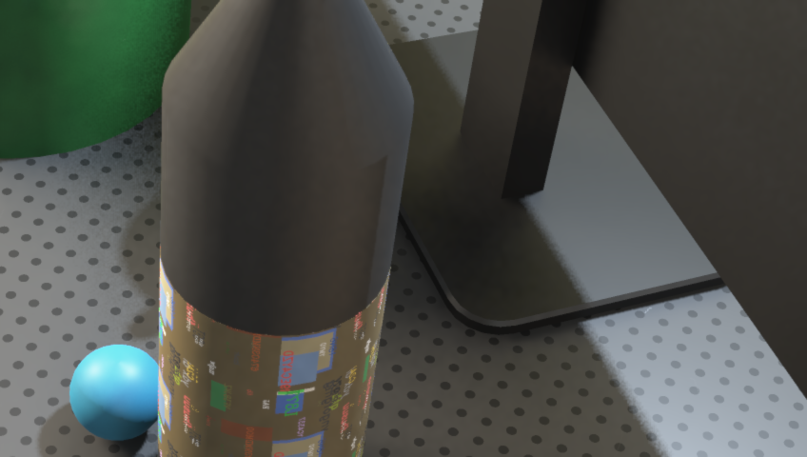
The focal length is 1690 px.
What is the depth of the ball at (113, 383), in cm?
74.7
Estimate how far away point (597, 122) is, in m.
0.946
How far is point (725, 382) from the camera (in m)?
0.832
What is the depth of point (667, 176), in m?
0.777
